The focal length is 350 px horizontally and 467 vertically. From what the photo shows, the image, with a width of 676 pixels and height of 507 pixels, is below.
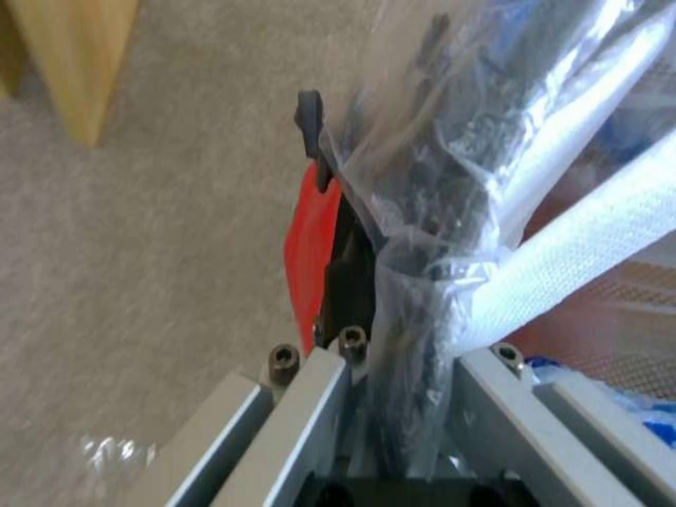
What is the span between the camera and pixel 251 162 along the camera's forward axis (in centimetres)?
45.2

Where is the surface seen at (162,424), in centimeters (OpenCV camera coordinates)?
(-18.4, 13.5, 36.0)

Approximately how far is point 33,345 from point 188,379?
14.0cm

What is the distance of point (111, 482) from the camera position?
33.2 centimetres

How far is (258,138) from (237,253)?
0.404ft

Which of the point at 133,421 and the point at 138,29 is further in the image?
the point at 138,29

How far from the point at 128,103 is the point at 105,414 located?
0.27m

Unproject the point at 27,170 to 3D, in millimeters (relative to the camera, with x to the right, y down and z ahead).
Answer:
(-327, -65, 360)

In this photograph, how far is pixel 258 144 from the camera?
0.46 m

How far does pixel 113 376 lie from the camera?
34.6 centimetres

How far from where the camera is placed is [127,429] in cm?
34.5

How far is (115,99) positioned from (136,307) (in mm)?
194

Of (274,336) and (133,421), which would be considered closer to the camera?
(133,421)

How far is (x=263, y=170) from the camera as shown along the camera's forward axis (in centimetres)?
45.9

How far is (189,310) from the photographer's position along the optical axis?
0.39 meters

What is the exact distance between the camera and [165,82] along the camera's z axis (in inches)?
16.65

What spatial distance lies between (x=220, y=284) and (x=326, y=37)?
337 millimetres

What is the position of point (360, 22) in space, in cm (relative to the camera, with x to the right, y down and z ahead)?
(4.0, -29.3, 58.2)

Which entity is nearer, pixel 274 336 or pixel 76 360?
pixel 76 360

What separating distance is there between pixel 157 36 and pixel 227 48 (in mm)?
85

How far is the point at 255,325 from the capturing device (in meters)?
0.42
